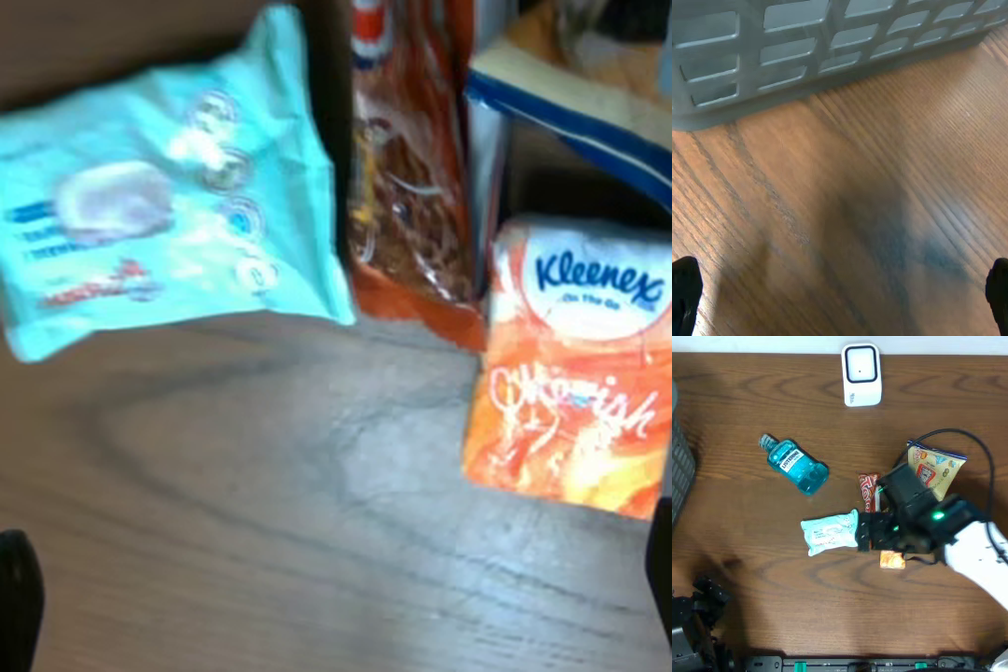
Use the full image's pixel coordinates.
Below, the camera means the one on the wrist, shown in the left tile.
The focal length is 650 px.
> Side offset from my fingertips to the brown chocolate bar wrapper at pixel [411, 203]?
2.1 cm right to line up with the brown chocolate bar wrapper at pixel [411, 203].
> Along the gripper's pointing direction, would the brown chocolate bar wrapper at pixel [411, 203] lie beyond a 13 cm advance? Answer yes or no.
no
